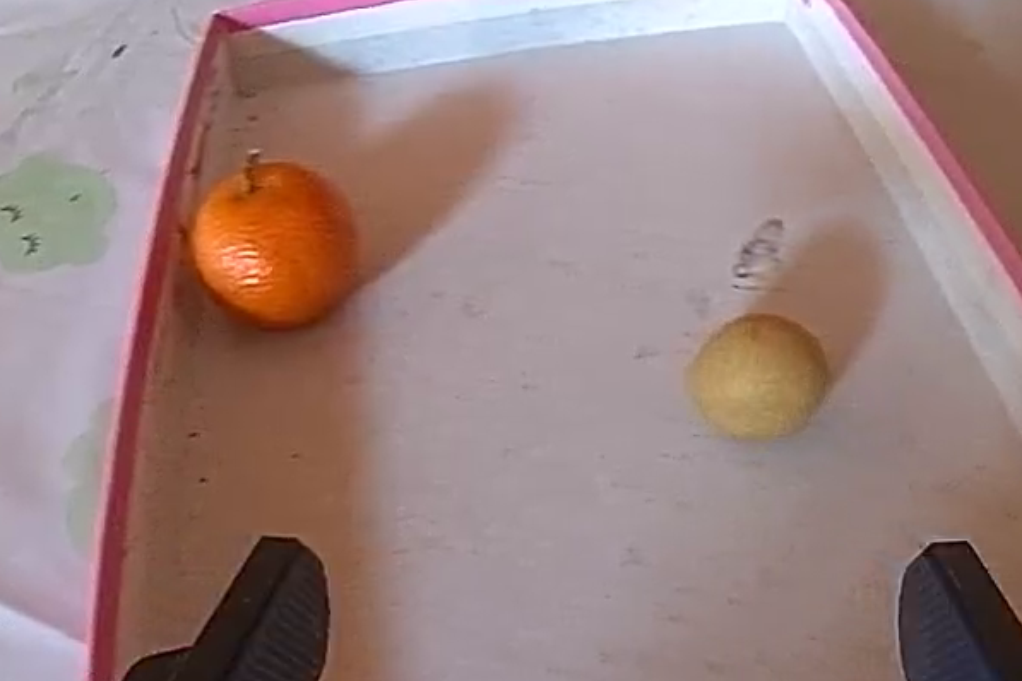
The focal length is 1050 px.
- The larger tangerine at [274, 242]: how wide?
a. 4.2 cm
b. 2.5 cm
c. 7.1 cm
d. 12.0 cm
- a. 4.2 cm
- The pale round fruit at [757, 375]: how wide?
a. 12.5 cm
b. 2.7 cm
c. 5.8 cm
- b. 2.7 cm
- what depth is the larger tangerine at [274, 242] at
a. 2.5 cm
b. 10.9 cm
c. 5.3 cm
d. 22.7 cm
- d. 22.7 cm
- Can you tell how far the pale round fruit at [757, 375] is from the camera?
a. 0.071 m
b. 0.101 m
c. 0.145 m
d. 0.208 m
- d. 0.208 m
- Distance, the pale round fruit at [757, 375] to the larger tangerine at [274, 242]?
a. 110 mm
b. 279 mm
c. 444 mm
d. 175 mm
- a. 110 mm
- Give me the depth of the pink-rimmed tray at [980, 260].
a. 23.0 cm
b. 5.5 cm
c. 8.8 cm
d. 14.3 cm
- a. 23.0 cm
